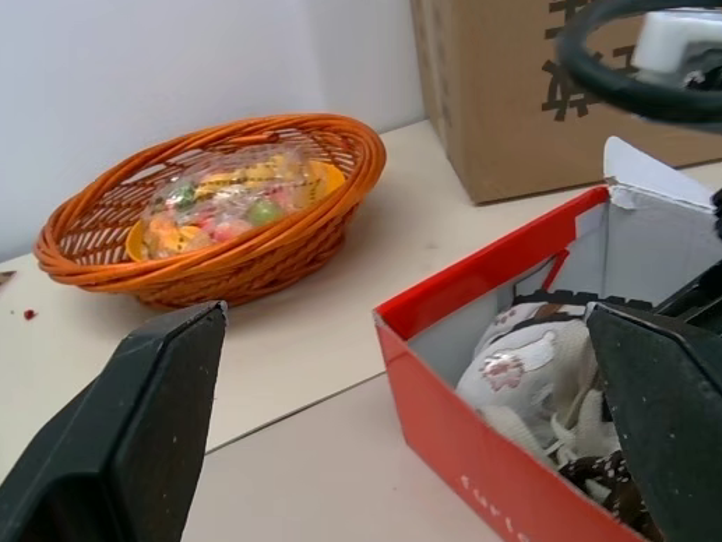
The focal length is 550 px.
The real-world distance between the point at (555, 349) and the point at (701, 500) is approximately 14.3 centimeters.
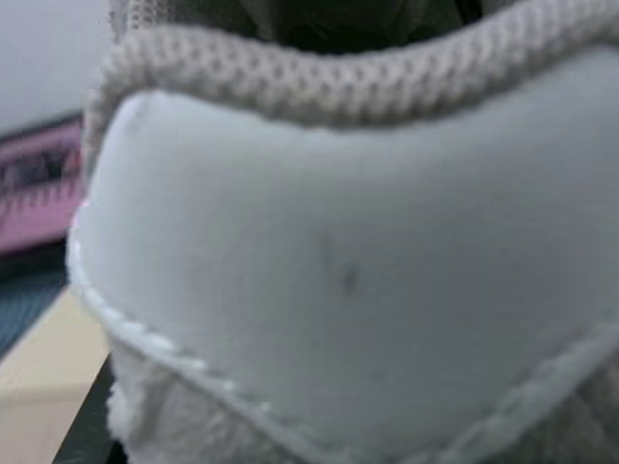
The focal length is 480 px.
The real-world distance between the point at (264, 132) and the point at (606, 371) is approximately 4.4 centimeters.
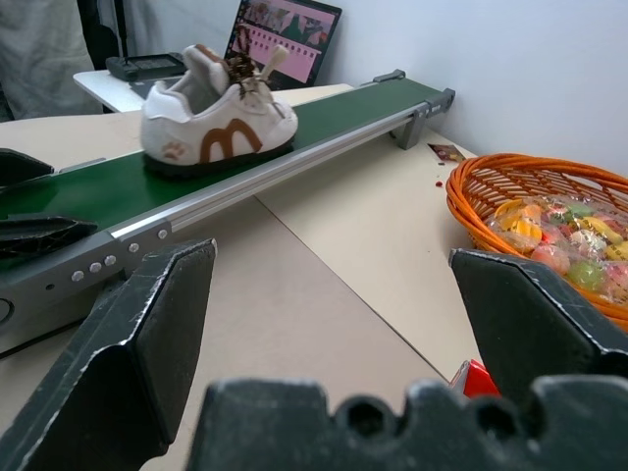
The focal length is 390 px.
The real-world distance between the point at (308, 81) and the point at (593, 322) is approximately 80.5 centimeters.
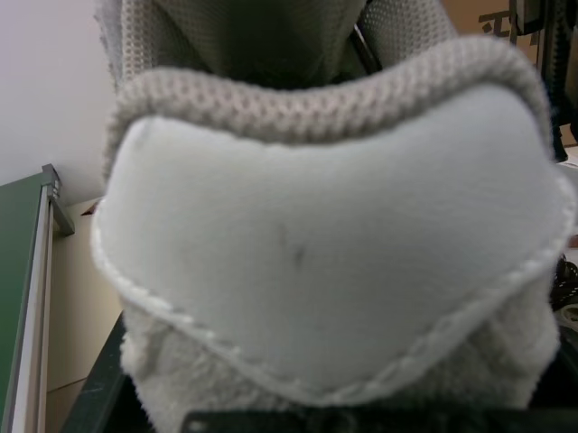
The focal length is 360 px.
The real-world distance between the point at (118, 326) and the point at (365, 306) is approximately 5.3 centimeters.
